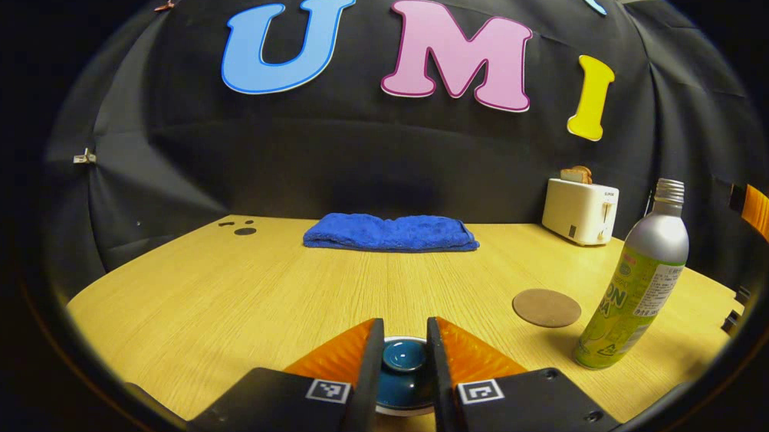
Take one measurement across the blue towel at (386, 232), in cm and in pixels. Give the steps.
Real size ≈ 34.3 cm
Opposite edges: (308, 231), (473, 235)
Size in the image = √((473 - 308)² + (235 - 231)²) = 165 px
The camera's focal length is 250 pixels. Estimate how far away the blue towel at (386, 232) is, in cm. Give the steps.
Depth = focal length · real size / size in the image = 250 · 34.3 / 165 = 52.0 cm
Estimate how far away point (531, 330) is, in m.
0.21
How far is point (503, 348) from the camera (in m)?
0.19
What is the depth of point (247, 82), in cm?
42.1
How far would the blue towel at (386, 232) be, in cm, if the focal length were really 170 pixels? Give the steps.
Depth = focal length · real size / size in the image = 170 · 34.3 / 165 = 35.3 cm
